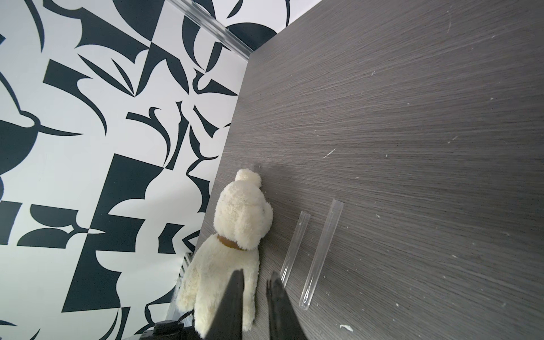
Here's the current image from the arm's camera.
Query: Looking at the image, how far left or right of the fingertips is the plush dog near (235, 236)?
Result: left 44 millimetres
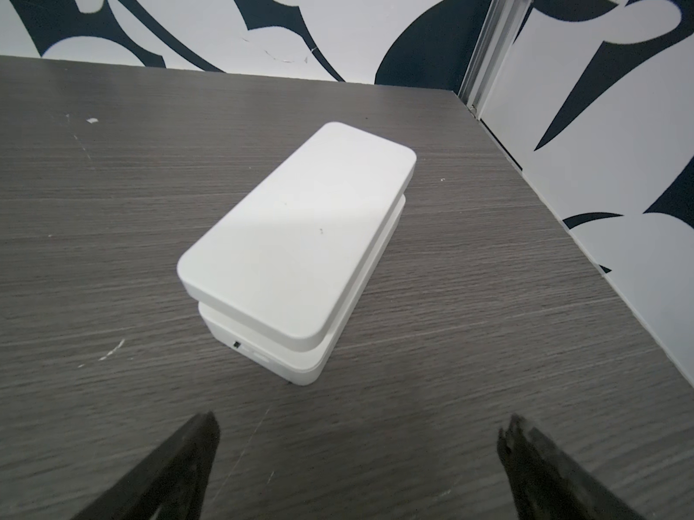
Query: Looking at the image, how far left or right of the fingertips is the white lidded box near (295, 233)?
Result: left 36 millimetres
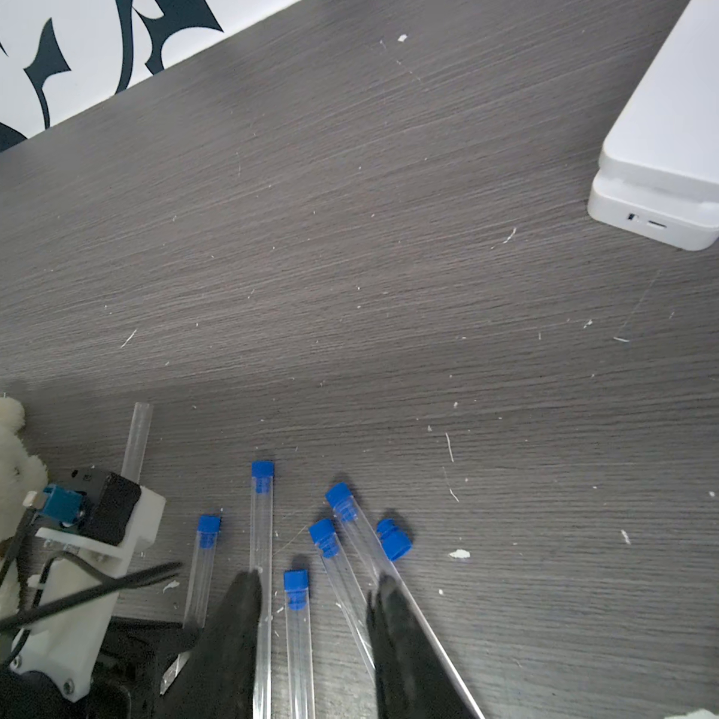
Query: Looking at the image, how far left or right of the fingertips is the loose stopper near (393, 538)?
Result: right 38 millimetres
